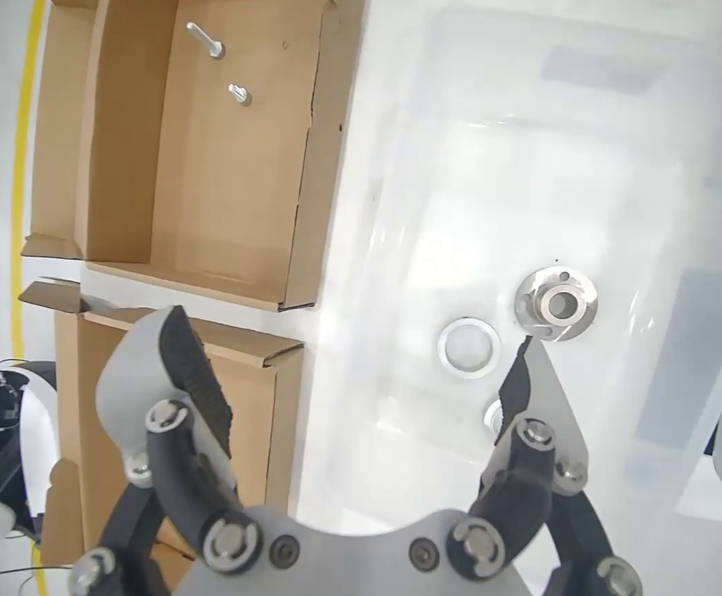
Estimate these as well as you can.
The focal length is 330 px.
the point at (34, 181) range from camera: 41.8 centimeters.
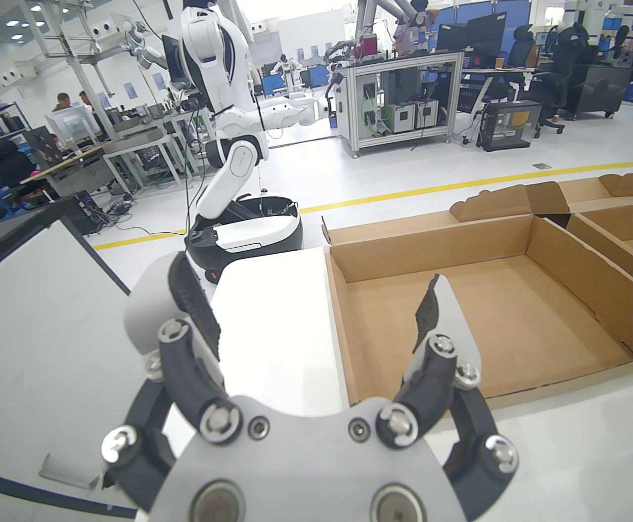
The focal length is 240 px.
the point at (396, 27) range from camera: 276.4 centimeters.
